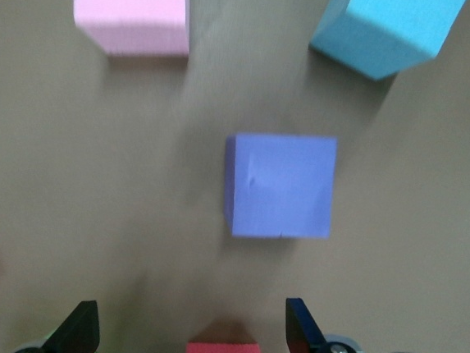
To stop the pink cube at (130,23) from being pushed sideways into the purple block at (280,176), which side of the pink cube at (130,23) should a stopper go on, left or right, as the camera sees it?
Answer: Right.
Putting the purple block at (280,176) and the pink cube at (130,23) in a lunchbox without changing their sideways order in the image, on which side does the purple block at (280,176) end up: right or left?
Answer: Right.
